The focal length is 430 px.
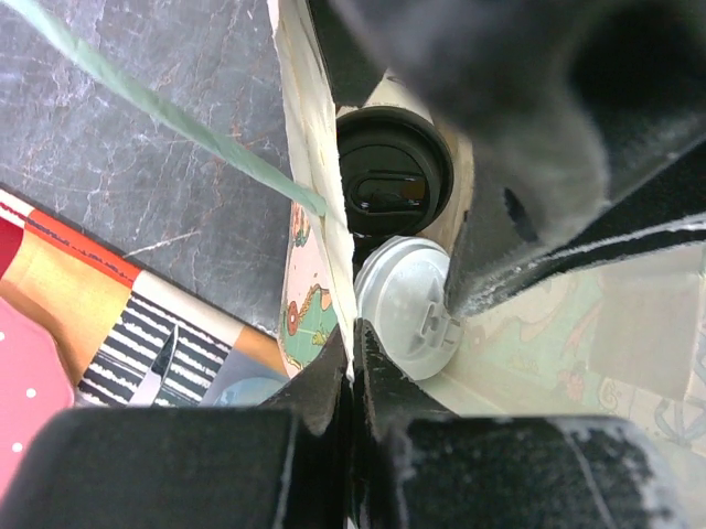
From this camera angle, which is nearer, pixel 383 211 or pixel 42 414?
pixel 383 211

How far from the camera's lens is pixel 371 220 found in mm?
259

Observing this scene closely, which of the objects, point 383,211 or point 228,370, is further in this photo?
point 228,370

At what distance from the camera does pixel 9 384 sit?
335mm

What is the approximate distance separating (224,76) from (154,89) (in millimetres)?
58

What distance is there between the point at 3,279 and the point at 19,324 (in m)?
0.040

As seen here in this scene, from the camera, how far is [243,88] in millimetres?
366

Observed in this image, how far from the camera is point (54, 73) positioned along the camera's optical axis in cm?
34.5

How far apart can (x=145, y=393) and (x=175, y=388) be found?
24 millimetres

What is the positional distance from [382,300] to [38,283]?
0.288m

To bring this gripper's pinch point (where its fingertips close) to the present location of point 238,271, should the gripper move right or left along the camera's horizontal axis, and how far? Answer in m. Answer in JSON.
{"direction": "left", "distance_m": 0.101}

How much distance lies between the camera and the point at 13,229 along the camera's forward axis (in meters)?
0.335

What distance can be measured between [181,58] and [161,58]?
1.6 cm

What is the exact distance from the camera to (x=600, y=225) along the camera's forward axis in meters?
0.076

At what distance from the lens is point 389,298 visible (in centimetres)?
24.7

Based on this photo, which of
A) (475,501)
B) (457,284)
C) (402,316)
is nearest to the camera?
(475,501)

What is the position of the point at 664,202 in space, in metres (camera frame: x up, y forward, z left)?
(0.010, 0.070, -0.050)

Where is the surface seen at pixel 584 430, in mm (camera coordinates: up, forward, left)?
(-12, 32, -17)

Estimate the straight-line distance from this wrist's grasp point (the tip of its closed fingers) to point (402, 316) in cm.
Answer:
10.8

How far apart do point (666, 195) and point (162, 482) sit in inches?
3.11

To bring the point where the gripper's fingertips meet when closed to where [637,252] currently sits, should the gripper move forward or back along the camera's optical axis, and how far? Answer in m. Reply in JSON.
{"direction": "back", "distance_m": 0.054}

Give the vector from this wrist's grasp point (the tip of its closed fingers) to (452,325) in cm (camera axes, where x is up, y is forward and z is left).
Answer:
(-1.9, 12.4, -6.1)

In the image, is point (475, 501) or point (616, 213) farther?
point (616, 213)

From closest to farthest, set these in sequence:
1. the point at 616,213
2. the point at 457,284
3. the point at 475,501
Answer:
the point at 475,501 < the point at 616,213 < the point at 457,284

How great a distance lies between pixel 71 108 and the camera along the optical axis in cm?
34.7

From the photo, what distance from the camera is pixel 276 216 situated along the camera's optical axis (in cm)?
37.3

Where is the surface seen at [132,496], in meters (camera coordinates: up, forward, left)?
(-0.016, 0.029, 0.016)
